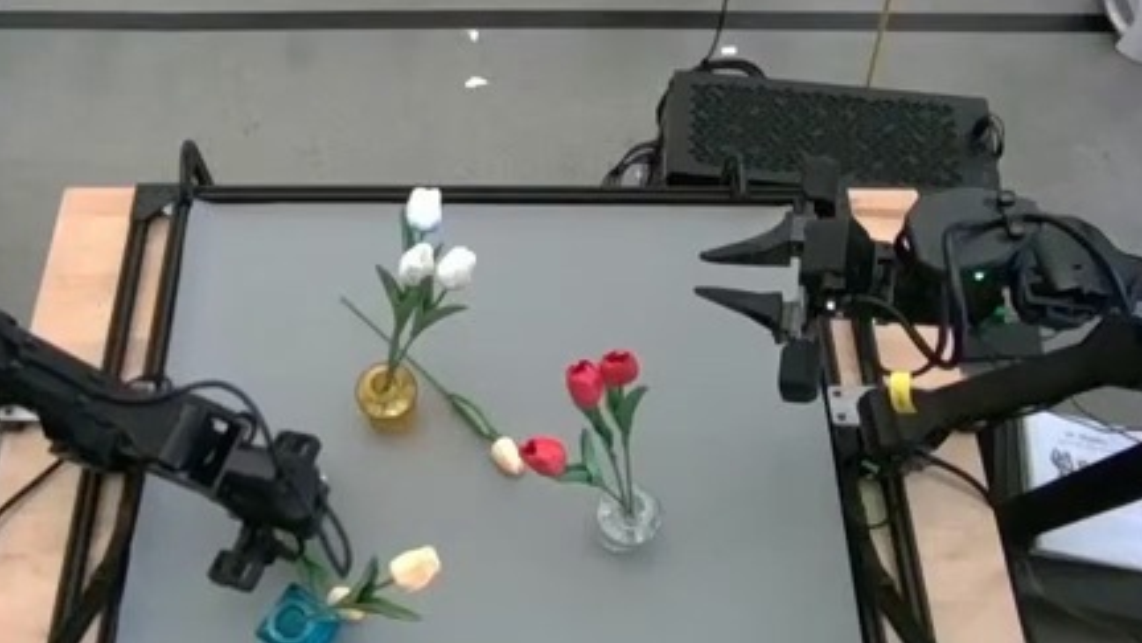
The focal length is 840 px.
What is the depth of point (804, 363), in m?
0.61
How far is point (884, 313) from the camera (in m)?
0.62
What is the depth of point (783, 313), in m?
0.64
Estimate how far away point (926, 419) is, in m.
0.88
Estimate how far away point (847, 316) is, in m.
0.59
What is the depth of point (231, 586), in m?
0.86
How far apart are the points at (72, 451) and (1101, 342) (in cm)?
102.2
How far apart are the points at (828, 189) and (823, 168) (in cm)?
1.7
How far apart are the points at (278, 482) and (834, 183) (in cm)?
54.3
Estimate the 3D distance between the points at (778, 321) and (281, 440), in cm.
56.4
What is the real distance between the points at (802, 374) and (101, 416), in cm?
58.1
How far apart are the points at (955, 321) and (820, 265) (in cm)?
11.7
